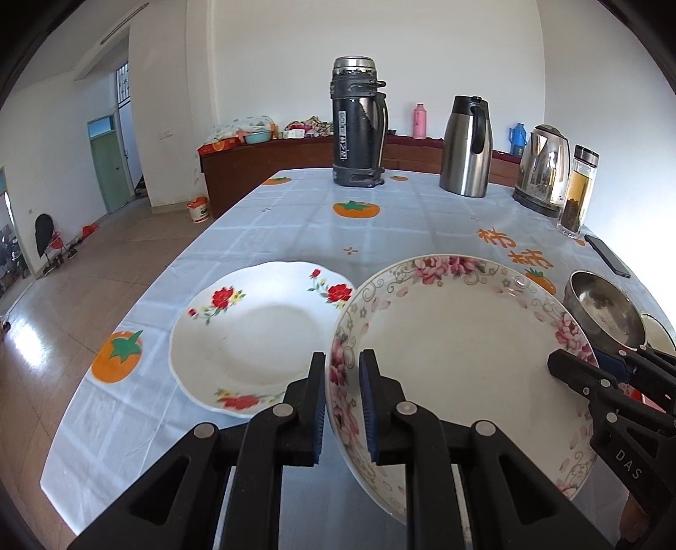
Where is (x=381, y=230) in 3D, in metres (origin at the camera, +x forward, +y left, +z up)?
(0.396, -0.064, 0.095)

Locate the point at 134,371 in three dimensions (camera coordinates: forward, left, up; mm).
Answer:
(194, 211, -82)

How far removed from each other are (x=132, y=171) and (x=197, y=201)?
3.536 m

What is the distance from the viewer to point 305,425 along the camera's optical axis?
7.0 cm

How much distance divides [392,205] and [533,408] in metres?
0.441

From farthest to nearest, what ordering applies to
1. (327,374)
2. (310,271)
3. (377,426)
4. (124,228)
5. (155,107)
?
(124,228) → (155,107) → (310,271) → (327,374) → (377,426)

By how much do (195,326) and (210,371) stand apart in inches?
2.05

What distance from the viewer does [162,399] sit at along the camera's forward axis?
0.175 metres

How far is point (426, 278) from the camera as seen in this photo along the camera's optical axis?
6.54 inches

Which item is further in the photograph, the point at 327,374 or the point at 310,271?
the point at 310,271

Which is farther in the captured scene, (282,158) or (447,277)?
(282,158)

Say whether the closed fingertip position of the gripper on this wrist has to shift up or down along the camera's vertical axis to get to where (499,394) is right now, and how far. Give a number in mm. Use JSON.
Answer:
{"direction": "down", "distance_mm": 26}

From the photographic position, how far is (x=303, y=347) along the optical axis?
22.2 cm

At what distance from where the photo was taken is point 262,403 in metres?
0.159

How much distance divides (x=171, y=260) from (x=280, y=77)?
82.79 inches

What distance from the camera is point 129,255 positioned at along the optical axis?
6.939ft

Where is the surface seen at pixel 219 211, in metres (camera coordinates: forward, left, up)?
(2.554, 1.339, 0.885)

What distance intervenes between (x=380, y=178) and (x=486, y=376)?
1.865 ft

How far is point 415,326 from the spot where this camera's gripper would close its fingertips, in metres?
0.053

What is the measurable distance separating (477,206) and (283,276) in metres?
0.466

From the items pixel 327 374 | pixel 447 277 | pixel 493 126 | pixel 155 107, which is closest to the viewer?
pixel 327 374

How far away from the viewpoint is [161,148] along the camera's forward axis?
2475 mm

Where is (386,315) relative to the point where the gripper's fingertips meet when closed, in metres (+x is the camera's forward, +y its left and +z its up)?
(0.022, -0.027, 0.020)

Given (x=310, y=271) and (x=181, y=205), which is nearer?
(x=310, y=271)

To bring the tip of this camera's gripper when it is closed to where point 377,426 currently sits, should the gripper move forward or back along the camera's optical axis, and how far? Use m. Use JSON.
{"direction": "back", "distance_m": 0.061}

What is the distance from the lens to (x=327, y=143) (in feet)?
6.518

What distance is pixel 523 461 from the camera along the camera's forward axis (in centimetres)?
4.5
